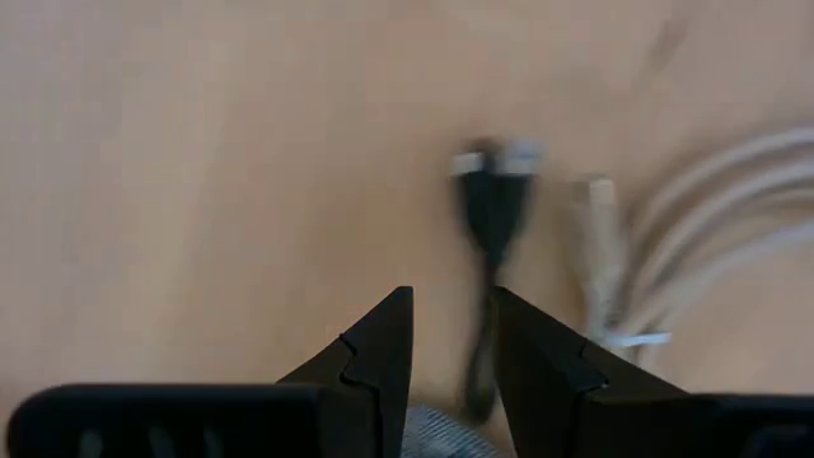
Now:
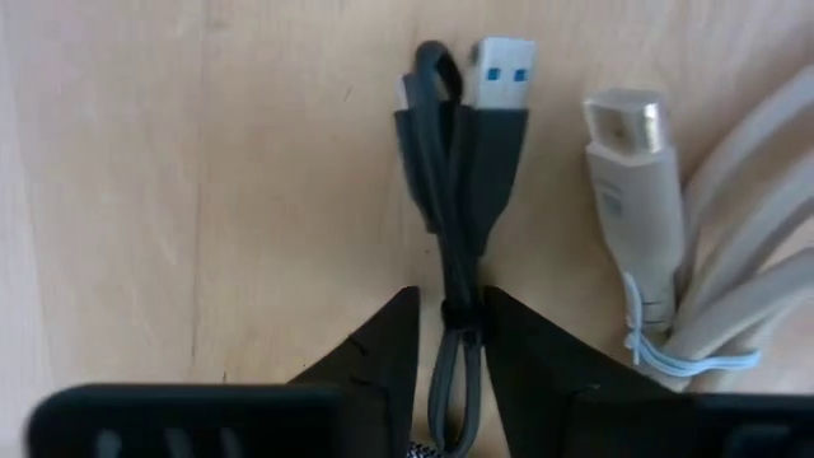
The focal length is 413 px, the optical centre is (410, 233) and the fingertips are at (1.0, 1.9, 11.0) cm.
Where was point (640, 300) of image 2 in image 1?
[599, 301]
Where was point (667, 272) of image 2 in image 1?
[614, 282]
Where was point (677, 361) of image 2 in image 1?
[620, 337]
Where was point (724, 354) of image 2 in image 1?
[649, 332]
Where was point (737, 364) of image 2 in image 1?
[656, 341]
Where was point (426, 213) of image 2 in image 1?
[475, 238]
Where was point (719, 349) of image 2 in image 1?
[646, 332]
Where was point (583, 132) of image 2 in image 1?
[568, 196]
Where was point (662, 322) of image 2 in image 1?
[612, 314]
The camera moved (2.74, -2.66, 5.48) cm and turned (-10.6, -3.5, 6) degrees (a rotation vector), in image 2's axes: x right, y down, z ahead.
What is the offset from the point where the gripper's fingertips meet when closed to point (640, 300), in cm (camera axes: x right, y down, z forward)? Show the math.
Same point in image 1: (599, 301)
Lens distortion: small
Without the rotation = (599, 301) rotated by (10.6, 3.5, -6) degrees = (631, 203)
Disparity in y = 203 − 300 = -97 px
Pixels from centre = 203 − 233 = -30 px
Depth = (focal length × move down − pixels from centre × move ahead) ÷ disparity = (413 × (-2.66) − (-30) × 5.48) ÷ (-97) = (-1098.58 − (-164.4)) ÷ (-97) = -934.18 ÷ (-97) = 9.6 cm
Right of the camera = (x − centre x) × depth ÷ focal length = (640 − 410) × 9.6 ÷ 413 = 5.3 cm
Down from the camera = (y − centre y) × depth ÷ focal length = (300 − 233) × 9.6 ÷ 413 = 1.6 cm
From the fingertips = (right, down, depth) − fingertips = (5.3, 1.6, 9.6) − (1.0, 1.9, 11.0) = (4.3, -0.3, -1.4) cm
If I closed now, would that point be between the fingertips? maybe
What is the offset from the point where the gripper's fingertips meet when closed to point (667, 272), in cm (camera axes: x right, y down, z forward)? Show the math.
Same point in image 1: (614, 282)
Lens distortion: small
Without the rotation = (614, 282) rotated by (10.6, 3.5, -6) degrees = (647, 182)
Disparity in y = 182 − 272 = -90 px
Pixels from centre = 182 − 233 = -51 px
Depth = (focal length × move down − pixels from centre × move ahead) ÷ disparity = (413 × (-2.66) − (-51) × 5.48) ÷ (-90) = (-1098.58 − (-279.48)) ÷ (-90) = -819.1 ÷ (-90) = 9.1 cm
Right of the camera = (x − centre x) × depth ÷ focal length = (667 − 410) × 9.1 ÷ 413 = 5.7 cm
Down from the camera = (y − centre y) × depth ÷ focal length = (272 − 233) × 9.1 ÷ 413 = 0.9 cm
From the fingertips = (right, down, depth) − fingertips = (5.7, 0.9, 9.1) − (1.0, 1.9, 11.0) = (4.7, -1.0, -1.9) cm
If I closed now, would that point be between the fingertips? maybe
